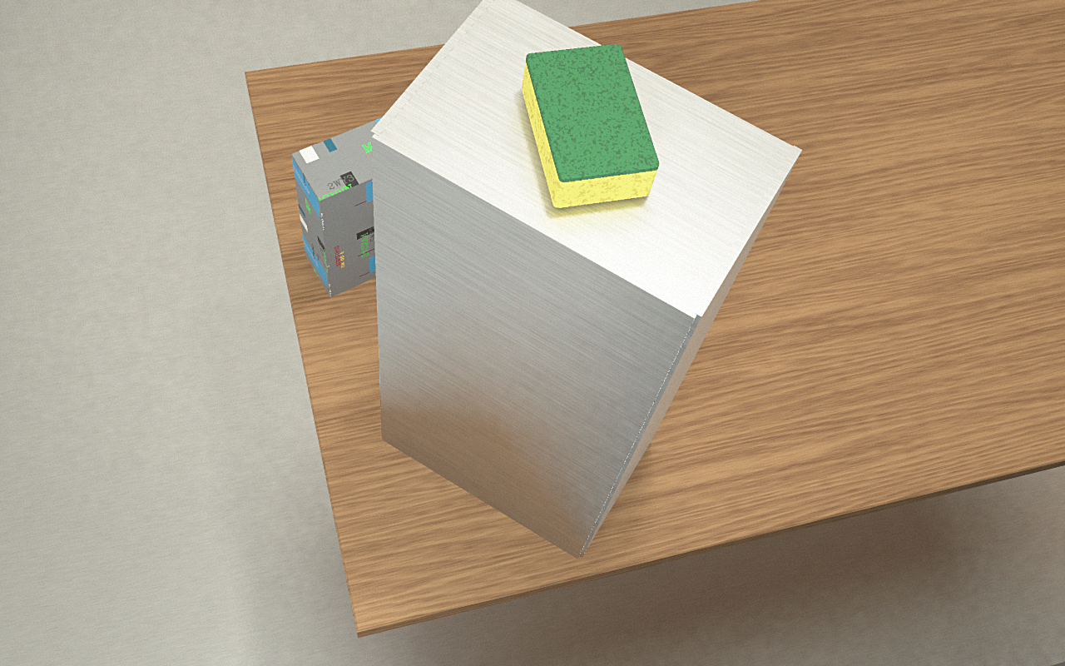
Say how far the sponge at (588, 126) is from the point at (574, 552). I need it in m. Answer: Roughly 0.61 m.
Is it the point at (408, 417) or the sponge at (588, 126) that's farther from the camera? Answer: Farther: the point at (408, 417)
Could you estimate how far the point at (784, 644) is from the camera (m)? Answer: Estimated at 2.06 m.
what is distance of the point at (565, 532) to the camera
I need it in m. Answer: About 1.22 m from the camera.
Estimate depth: the point at (750, 267). I need it in m. Answer: Roughly 1.47 m.
Estimate how far from the lens the point at (574, 552) is. I need it in m. Answer: Maybe 1.26 m.
What's the straight distance from the point at (750, 267) over to the point at (1037, 400) (m)? Answer: About 0.38 m.
